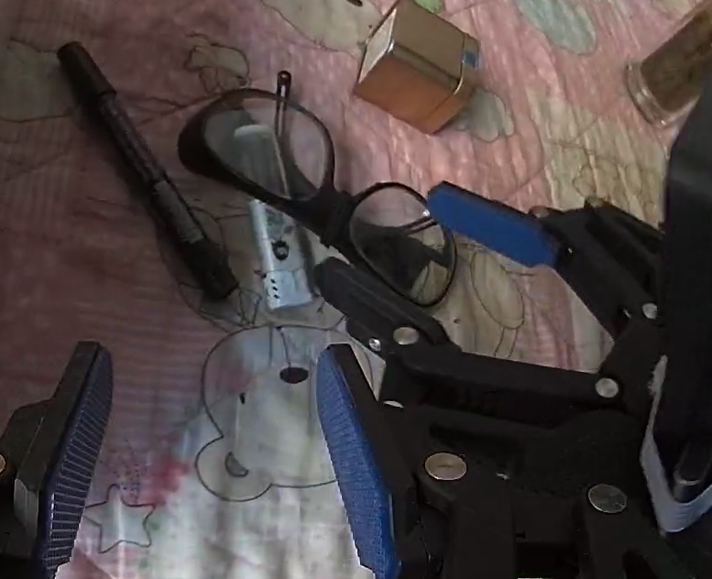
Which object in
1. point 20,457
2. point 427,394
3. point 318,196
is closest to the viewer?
point 20,457

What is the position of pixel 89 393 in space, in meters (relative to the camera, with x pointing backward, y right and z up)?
(-0.095, -0.048, -0.020)

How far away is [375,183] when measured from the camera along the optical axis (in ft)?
0.909

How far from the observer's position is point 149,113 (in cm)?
23.2

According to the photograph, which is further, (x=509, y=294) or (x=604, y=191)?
(x=604, y=191)

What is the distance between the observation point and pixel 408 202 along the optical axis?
28.2cm

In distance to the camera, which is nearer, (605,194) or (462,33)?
(462,33)

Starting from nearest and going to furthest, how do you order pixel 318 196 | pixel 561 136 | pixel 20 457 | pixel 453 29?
pixel 20 457
pixel 318 196
pixel 453 29
pixel 561 136

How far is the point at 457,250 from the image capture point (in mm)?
292

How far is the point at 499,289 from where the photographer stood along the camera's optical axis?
30.0 centimetres

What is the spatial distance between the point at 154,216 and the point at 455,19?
0.258 metres

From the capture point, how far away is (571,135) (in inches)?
14.87

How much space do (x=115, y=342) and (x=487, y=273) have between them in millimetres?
191

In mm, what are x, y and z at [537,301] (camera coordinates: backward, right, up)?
(-312, 104, -9)

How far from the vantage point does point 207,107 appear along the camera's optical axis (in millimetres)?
243

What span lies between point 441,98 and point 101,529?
25.0cm

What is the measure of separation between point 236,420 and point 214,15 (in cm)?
20.1

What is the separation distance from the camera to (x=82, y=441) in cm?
8.9

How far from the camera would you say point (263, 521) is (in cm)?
21.1

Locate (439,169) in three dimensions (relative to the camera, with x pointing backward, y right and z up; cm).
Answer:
(-30.3, 4.7, 6.3)

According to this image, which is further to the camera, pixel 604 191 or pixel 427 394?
pixel 604 191

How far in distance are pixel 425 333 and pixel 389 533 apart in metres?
0.092

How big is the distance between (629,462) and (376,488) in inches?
3.06
